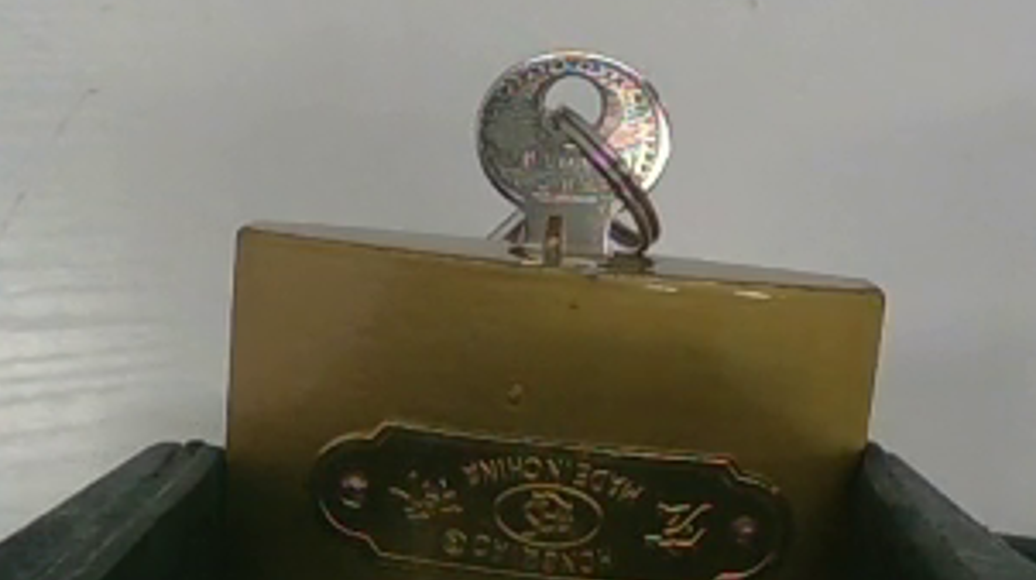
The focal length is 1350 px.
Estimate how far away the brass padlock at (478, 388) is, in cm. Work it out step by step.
Real size ≈ 6.5 cm
Edges: (232, 371), (865, 416)
Size in pixels = sqrt((865 - 232)^2 + (416 - 371)^2) = 635 px
Distance from the camera = focal length * real size / size in pixels = 1350 * 6.5 / 635 = 13.8 cm
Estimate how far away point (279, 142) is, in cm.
26.7
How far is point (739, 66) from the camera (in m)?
0.311
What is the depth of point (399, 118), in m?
0.277
